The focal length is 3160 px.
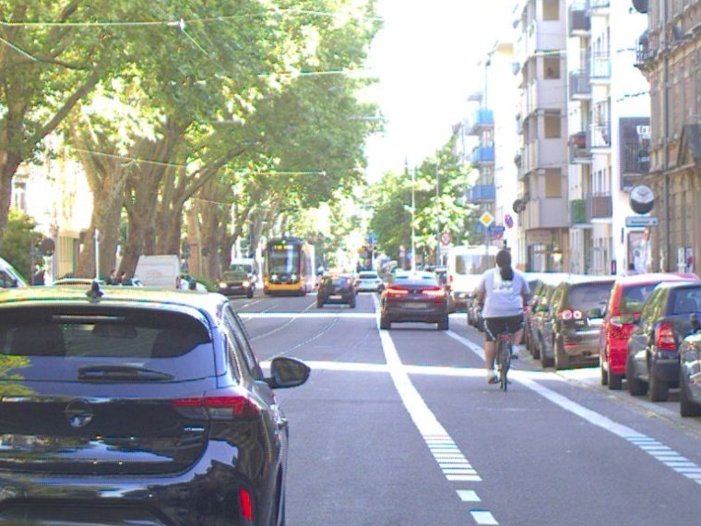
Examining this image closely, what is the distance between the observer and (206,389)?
1320 cm

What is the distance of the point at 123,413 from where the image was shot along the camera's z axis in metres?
13.0

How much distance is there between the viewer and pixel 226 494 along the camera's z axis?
1310 cm

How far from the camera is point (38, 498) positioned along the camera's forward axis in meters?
13.1

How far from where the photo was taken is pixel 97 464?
13.1m

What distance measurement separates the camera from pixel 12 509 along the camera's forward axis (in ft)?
43.2

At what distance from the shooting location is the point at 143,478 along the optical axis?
1302 centimetres

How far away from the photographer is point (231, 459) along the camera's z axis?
1308cm
